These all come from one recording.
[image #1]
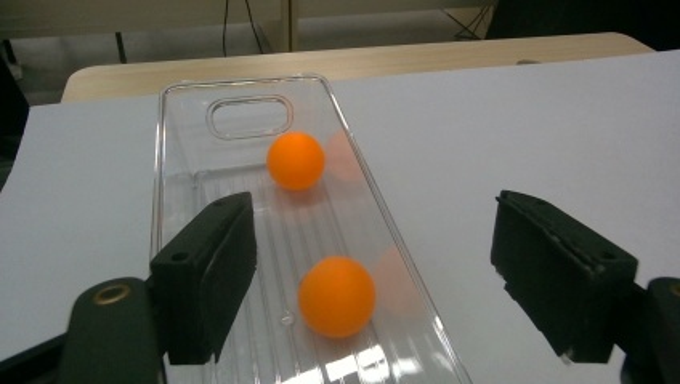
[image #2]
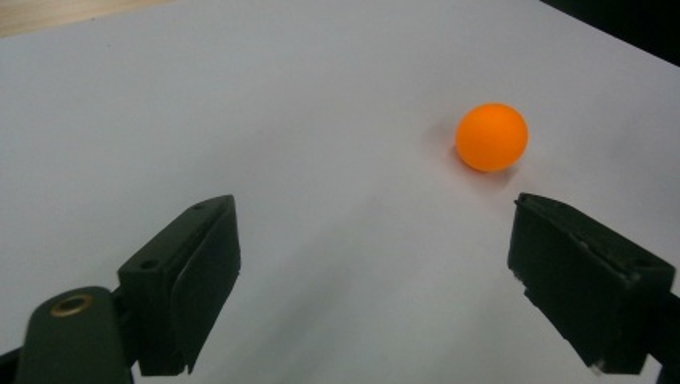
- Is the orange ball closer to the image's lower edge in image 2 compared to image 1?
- no
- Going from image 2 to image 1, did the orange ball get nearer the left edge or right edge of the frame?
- left edge
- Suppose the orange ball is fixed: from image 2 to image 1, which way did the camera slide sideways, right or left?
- right
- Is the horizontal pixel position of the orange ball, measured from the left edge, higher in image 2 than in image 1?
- yes
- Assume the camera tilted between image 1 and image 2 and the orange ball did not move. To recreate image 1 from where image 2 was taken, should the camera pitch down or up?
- up
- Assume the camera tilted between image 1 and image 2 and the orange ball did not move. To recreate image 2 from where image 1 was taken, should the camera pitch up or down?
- down
